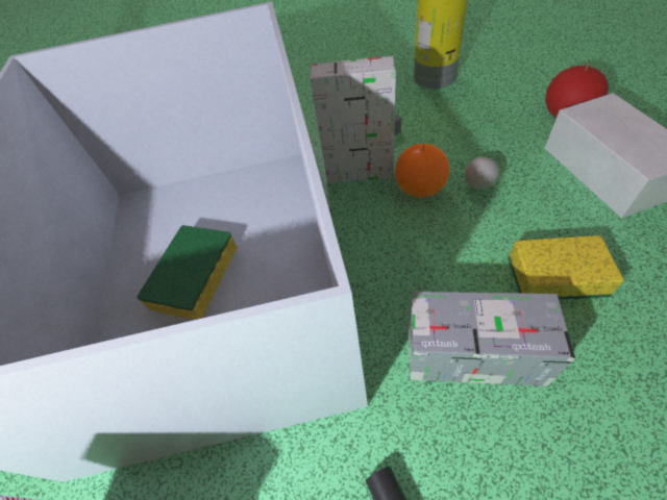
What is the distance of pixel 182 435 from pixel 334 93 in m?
0.390

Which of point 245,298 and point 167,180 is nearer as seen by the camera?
point 245,298

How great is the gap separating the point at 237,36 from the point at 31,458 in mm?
464

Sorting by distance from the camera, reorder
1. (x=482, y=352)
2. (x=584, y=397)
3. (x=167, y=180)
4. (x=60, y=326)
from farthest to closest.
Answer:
1. (x=167, y=180)
2. (x=60, y=326)
3. (x=584, y=397)
4. (x=482, y=352)

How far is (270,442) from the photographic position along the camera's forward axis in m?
0.376

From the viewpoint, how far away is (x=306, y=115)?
688 millimetres

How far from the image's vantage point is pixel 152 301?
447mm

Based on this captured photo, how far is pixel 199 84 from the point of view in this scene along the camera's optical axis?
0.504 m

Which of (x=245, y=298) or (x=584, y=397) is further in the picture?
(x=245, y=298)

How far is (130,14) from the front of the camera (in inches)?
41.34

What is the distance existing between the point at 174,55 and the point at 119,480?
1.513ft

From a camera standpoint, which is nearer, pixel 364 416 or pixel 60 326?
pixel 364 416

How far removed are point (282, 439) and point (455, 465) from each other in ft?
0.524

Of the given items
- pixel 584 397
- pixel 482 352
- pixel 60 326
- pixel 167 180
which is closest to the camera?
pixel 482 352

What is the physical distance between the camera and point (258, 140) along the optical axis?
585mm

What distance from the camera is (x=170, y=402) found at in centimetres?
27.7

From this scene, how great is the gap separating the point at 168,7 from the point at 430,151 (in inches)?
37.12

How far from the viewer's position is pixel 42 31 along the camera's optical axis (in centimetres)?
104.4

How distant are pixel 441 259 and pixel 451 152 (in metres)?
0.199

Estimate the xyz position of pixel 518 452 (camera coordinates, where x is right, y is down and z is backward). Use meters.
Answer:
(0.164, 0.180, -0.348)

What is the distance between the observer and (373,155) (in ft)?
1.764

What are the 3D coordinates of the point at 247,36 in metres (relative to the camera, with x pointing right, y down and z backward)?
(-0.103, -0.255, -0.471)

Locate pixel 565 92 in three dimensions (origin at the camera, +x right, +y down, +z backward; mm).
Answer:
(329, -224, -557)
